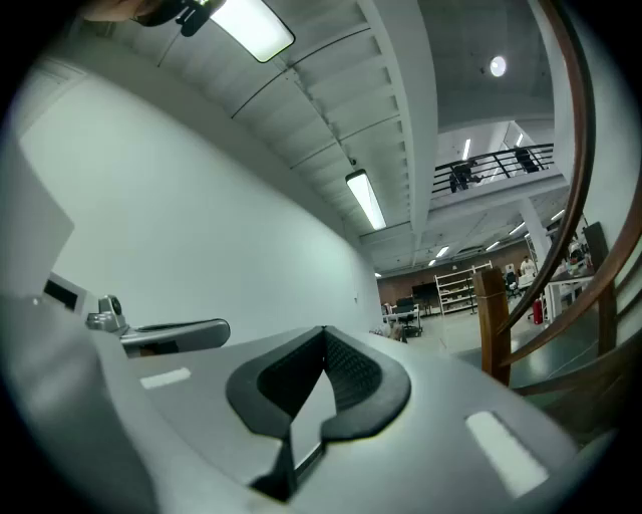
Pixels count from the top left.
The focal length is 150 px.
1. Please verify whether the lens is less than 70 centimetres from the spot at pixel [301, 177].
no
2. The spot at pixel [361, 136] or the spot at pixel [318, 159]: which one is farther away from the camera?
That's the spot at pixel [318, 159].
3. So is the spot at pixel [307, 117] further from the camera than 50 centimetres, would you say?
yes
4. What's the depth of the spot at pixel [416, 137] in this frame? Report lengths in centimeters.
Estimated at 96.2 centimetres.
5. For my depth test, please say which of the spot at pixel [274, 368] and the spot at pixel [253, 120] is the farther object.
That's the spot at pixel [253, 120].
